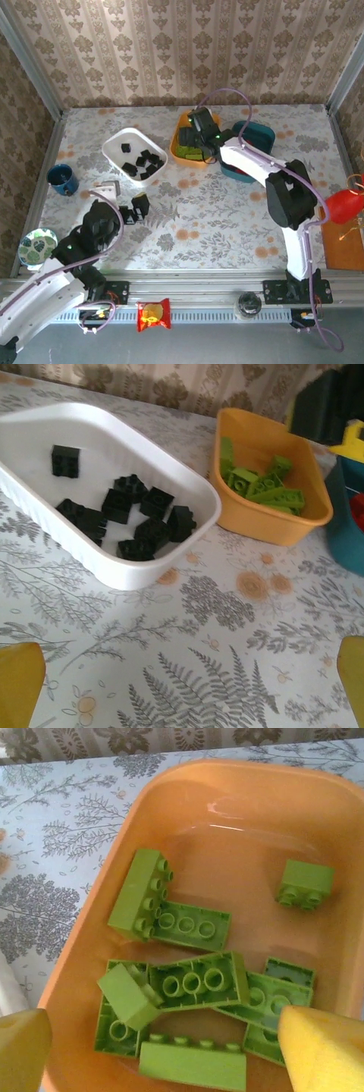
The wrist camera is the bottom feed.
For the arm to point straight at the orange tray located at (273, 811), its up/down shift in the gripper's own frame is 4 centimeters up.
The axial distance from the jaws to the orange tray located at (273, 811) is 17 centimeters.
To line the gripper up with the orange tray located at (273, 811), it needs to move 9 centimeters right.
